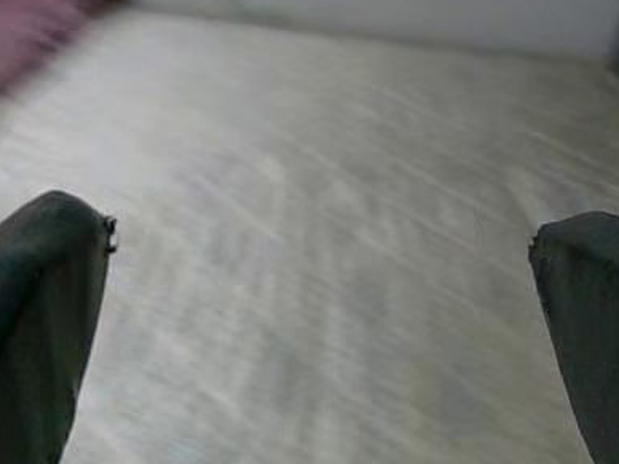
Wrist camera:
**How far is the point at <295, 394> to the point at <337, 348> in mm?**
72

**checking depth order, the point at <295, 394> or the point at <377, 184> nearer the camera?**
point at <295, 394>

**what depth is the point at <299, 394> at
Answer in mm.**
580

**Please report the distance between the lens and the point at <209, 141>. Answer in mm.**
935

